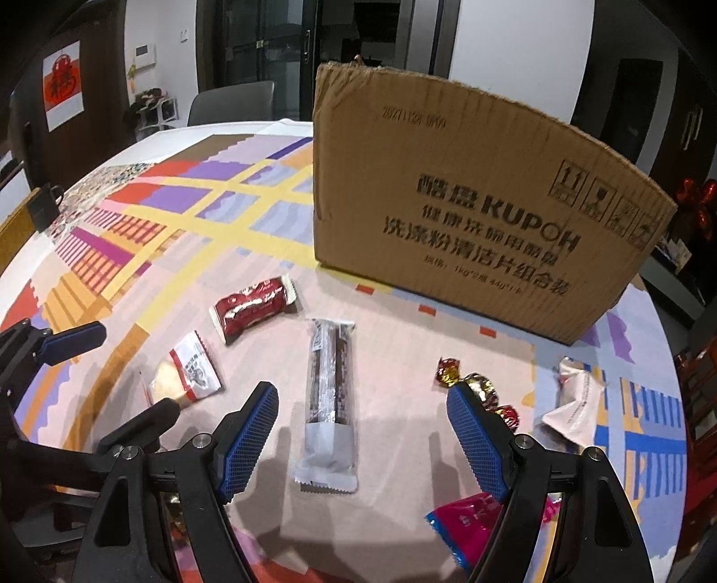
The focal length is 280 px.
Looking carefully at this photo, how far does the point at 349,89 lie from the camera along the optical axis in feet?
0.361

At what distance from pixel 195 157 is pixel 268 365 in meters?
0.489

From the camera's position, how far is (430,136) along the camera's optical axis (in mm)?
118

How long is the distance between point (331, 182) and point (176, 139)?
75.4 cm

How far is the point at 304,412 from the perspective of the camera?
0.148 metres

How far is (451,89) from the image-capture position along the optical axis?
0.312 ft

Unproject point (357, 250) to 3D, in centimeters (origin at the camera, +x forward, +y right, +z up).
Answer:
(19.5, -0.4, 4.1)

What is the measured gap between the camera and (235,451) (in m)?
0.071

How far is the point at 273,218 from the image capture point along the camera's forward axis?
0.266m

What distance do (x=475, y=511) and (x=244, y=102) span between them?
1.011 m

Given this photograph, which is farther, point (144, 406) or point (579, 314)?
point (579, 314)

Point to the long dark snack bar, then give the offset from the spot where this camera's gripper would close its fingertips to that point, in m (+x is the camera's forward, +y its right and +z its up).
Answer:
(330, 395), offset (0.011, -0.018, -0.009)

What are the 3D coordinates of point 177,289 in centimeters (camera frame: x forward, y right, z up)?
(19.7, -15.8, 1.6)

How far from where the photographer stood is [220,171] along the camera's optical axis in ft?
1.152

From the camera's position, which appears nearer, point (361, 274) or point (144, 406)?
point (144, 406)

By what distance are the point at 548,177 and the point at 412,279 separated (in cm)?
11.8

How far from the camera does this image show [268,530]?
10.3 cm

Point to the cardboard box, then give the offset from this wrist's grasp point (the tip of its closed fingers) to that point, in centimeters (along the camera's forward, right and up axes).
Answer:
(470, 224), offset (1.9, 6.2, 8.6)

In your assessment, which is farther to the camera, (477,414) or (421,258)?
(421,258)
